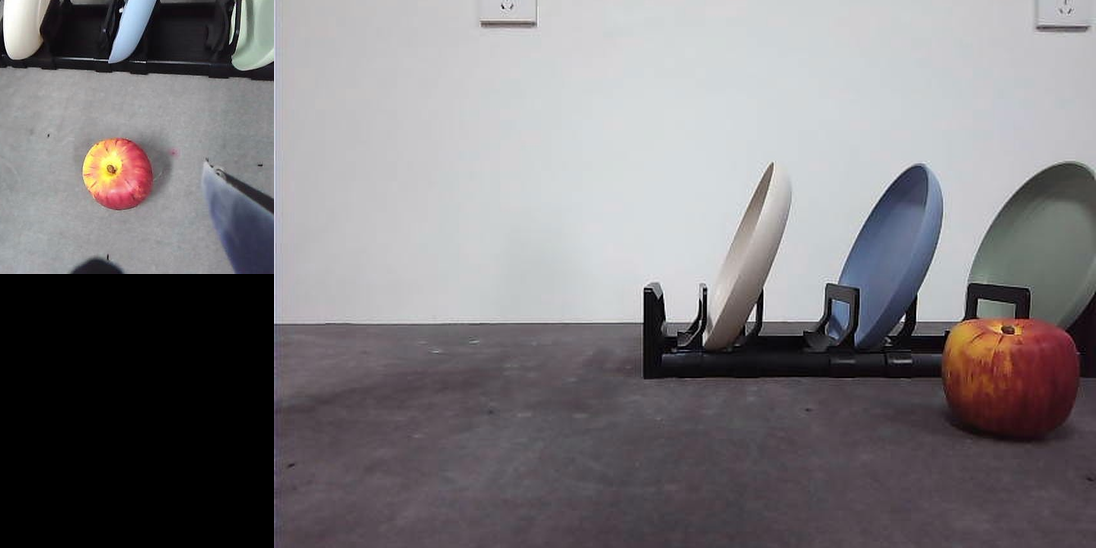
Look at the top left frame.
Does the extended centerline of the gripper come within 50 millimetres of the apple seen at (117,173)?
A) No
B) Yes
A
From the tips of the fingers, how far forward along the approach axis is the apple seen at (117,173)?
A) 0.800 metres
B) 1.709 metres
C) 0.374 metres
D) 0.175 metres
D
